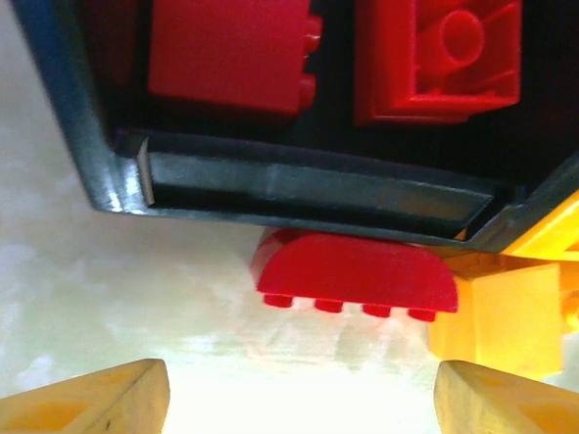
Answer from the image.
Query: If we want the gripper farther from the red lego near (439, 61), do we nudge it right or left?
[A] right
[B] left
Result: B
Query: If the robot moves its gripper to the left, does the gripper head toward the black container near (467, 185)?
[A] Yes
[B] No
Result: B
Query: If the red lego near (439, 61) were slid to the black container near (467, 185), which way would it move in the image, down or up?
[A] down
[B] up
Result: A
